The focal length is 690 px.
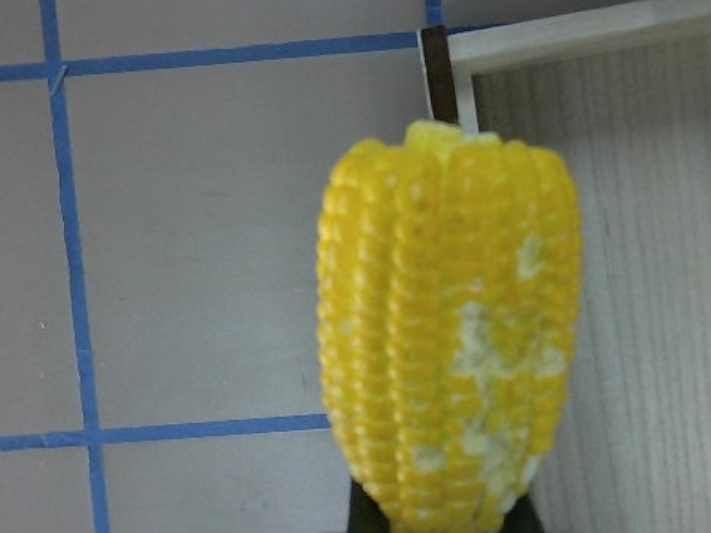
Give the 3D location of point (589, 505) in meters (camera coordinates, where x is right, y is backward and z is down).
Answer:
(0.115, -0.337, 0.117)

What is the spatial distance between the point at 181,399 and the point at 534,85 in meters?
0.300

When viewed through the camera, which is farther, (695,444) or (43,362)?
(43,362)

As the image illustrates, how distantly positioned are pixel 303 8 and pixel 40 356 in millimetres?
284

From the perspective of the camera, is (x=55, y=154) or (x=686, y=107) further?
(x=55, y=154)

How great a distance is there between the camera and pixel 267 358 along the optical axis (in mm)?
457

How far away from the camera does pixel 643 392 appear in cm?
32.8

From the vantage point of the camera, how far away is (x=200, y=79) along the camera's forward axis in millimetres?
441

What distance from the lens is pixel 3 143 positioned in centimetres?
45.0

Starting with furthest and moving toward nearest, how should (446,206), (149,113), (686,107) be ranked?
1. (149,113)
2. (686,107)
3. (446,206)

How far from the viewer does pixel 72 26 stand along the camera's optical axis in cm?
44.1

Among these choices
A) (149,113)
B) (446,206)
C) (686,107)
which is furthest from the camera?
(149,113)

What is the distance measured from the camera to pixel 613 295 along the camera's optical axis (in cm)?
32.5

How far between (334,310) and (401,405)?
0.85 inches

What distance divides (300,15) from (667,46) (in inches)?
8.90

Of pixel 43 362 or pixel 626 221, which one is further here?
pixel 43 362

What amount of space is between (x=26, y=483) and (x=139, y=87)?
0.274 metres

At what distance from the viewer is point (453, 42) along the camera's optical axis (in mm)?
265

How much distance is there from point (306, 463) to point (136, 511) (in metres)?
0.119

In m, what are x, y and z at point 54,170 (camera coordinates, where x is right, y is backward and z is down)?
(-0.193, -0.451, -0.062)

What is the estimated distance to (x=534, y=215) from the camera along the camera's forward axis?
120 mm

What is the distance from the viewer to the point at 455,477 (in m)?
0.126

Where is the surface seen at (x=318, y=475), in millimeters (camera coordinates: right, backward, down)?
(-25, -463, 139)
